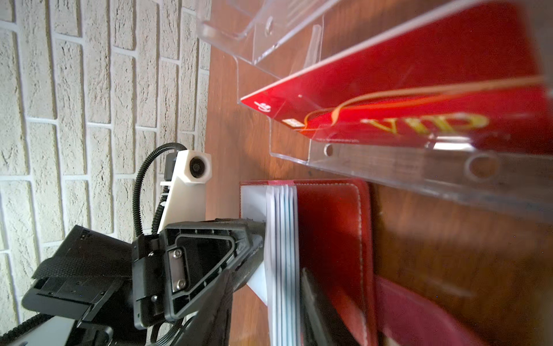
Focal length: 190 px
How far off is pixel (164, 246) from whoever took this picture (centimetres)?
approximately 15.6 centimetres
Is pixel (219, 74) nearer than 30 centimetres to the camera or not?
no
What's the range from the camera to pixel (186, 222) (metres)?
approximately 0.160 metres
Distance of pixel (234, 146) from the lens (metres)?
approximately 0.274 metres
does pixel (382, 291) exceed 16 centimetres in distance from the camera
no
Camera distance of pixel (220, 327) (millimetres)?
approximately 67 millimetres
